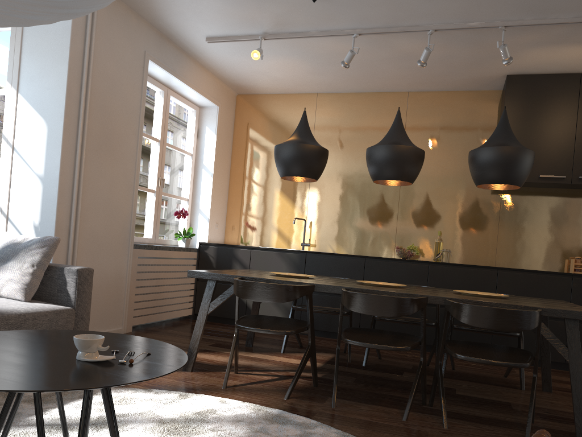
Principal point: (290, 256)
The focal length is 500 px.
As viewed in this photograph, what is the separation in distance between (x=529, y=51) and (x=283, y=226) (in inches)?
123

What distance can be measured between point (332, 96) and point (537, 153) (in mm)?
2385

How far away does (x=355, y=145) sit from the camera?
5882mm

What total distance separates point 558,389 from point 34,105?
448 cm

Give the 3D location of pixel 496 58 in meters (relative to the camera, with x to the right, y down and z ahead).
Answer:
(1.89, -1.81, 4.62)

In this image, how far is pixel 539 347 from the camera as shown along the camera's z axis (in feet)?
8.96

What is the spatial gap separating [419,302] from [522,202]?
318cm

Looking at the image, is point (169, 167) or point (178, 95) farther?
point (169, 167)

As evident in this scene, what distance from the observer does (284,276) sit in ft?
12.1

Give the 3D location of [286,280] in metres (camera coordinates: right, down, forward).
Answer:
(-0.03, 0.15, 3.23)

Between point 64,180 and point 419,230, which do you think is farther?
point 419,230

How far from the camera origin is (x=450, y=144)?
556 cm

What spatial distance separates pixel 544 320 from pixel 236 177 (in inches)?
157

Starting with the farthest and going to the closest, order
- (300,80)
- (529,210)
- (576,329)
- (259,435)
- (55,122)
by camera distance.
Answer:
(300,80), (529,210), (55,122), (576,329), (259,435)

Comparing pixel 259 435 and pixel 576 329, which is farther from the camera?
pixel 576 329

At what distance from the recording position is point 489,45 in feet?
14.3

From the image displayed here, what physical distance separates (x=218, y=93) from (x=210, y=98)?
0.24 metres

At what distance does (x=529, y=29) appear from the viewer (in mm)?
3998

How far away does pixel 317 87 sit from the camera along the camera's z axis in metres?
5.82

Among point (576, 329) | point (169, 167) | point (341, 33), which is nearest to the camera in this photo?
point (576, 329)

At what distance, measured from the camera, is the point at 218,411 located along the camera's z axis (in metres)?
2.59

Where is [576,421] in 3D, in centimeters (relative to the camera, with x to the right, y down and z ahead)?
(153, 88, 269)

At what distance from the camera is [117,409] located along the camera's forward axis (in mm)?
2491
